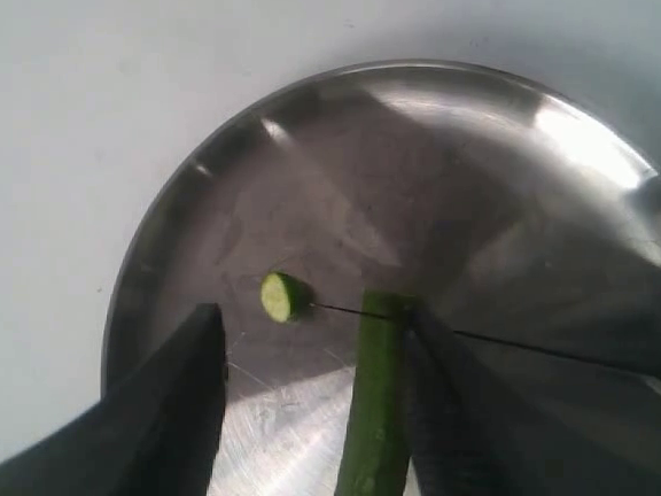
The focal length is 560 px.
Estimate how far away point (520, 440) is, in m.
0.070
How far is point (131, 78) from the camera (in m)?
0.321
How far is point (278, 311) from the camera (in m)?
0.247
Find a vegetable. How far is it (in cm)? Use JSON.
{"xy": [285, 294], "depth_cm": 24.4}
